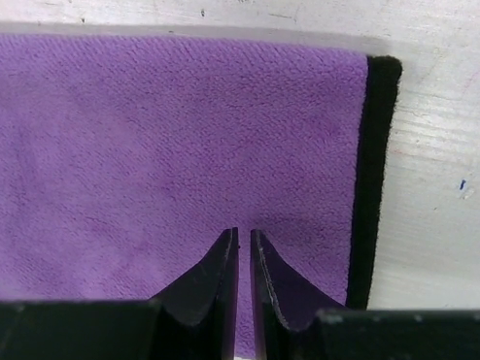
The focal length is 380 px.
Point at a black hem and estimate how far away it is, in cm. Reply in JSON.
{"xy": [385, 69], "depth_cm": 12.7}
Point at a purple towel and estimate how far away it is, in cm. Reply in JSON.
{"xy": [93, 161], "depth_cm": 16.5}
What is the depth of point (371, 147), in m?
0.141
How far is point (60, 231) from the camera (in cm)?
18.7
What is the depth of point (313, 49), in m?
0.130
